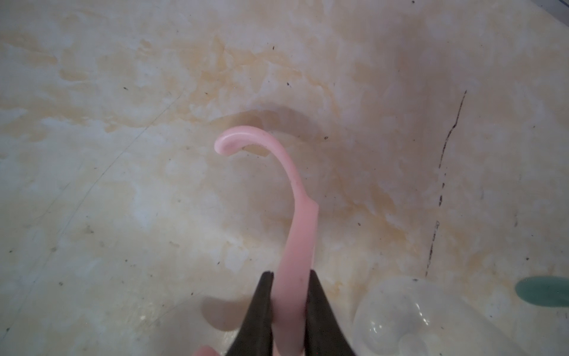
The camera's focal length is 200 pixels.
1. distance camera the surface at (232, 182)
roughly 14.0 cm
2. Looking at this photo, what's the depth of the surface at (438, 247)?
roughly 16.2 cm
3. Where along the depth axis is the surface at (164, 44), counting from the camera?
roughly 13.3 cm
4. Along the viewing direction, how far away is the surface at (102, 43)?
roughly 12.6 cm
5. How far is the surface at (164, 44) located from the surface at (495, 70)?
roughly 27.4 cm
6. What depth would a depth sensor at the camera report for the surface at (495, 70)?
roughly 17.9 cm
